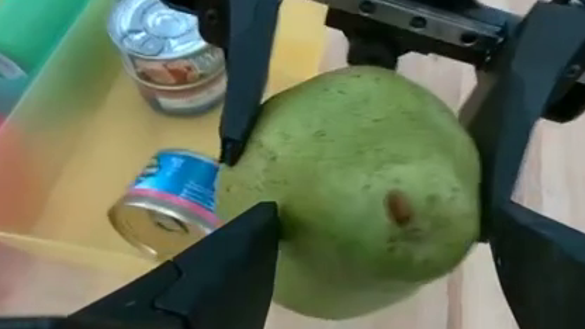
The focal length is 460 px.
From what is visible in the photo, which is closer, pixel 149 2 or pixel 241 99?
pixel 241 99

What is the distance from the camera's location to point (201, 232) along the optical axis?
0.257m

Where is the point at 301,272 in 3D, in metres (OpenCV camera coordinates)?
(0.003, 0.027, 0.115)

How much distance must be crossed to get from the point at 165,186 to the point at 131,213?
27 millimetres

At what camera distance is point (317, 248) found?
10.8cm

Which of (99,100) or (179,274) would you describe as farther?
(99,100)

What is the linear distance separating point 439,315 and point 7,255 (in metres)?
0.291

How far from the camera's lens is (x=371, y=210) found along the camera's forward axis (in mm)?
102

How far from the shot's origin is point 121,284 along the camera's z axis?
0.316 m

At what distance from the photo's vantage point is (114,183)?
34.9 centimetres

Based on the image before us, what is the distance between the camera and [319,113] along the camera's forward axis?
0.114 meters

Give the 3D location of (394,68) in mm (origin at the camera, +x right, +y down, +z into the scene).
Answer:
(41, -39, 178)

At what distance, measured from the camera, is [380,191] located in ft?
0.336

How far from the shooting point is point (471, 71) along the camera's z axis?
40.2cm

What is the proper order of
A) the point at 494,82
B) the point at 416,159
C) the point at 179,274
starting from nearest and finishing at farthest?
the point at 179,274 < the point at 416,159 < the point at 494,82

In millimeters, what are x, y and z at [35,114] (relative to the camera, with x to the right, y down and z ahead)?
(-166, -33, 314)

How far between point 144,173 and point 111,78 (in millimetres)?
155

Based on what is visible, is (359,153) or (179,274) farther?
(359,153)

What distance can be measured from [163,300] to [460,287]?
0.285 m

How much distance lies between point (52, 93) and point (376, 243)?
0.297m

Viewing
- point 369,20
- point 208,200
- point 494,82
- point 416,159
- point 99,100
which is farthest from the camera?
point 99,100

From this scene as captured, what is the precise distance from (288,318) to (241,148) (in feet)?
0.681

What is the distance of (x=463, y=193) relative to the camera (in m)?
0.106
